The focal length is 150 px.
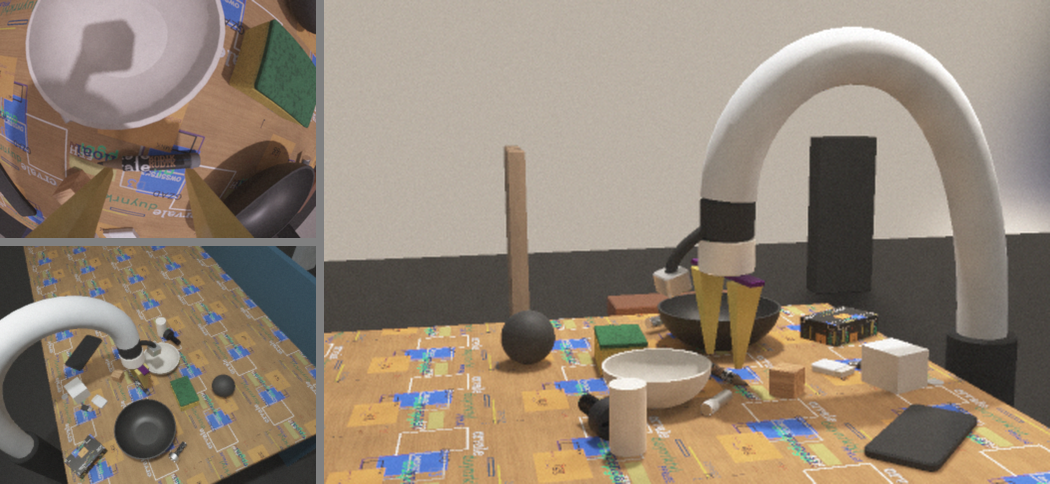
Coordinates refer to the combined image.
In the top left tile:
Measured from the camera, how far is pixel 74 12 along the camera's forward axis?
78 millimetres

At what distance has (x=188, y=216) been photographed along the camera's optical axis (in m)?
0.153

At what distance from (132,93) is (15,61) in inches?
5.35

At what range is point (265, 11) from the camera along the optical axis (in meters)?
0.094

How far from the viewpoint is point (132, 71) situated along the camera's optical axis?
10.2cm

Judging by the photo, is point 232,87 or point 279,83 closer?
point 279,83

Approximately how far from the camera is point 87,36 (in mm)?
92

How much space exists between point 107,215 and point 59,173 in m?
0.076

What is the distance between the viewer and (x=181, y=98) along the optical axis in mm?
74

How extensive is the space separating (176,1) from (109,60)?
2.58 inches

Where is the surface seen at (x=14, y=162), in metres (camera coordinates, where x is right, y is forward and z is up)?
(-0.188, 0.121, -0.057)

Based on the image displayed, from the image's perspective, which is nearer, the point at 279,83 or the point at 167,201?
the point at 279,83

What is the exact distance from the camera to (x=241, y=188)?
4.44 inches

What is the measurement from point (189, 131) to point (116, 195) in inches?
3.91

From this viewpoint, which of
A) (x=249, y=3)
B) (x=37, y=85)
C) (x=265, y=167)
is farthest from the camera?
(x=265, y=167)

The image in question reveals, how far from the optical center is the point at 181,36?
0.091 metres

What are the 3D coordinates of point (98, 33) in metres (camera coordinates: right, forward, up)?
(-0.045, 0.093, 0.064)
